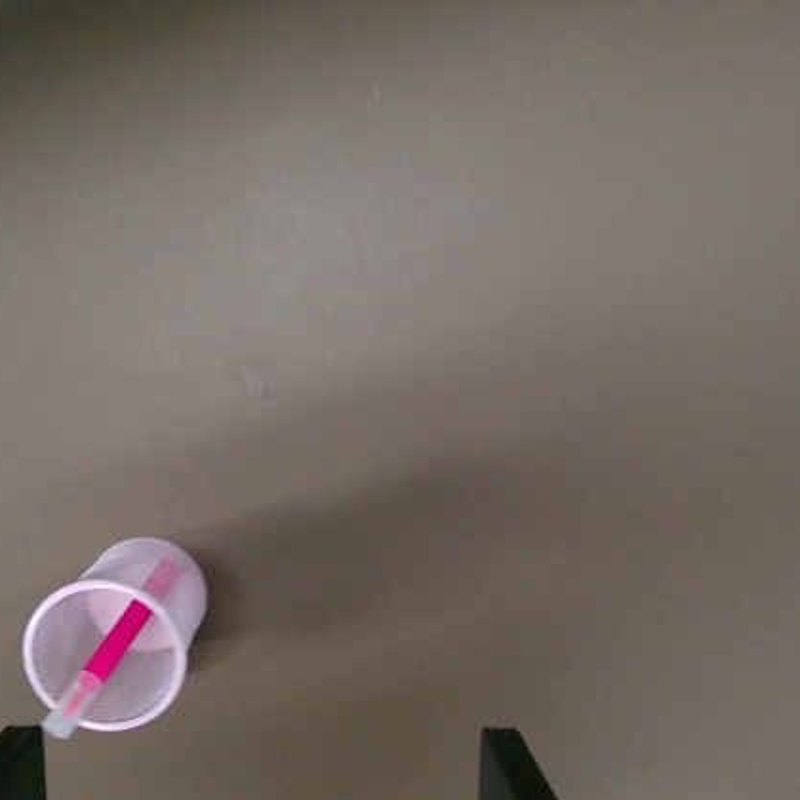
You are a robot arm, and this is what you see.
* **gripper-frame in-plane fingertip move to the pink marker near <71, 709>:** left: 12.3 cm; down: 9.3 cm
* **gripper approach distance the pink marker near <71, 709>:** 23.3 cm
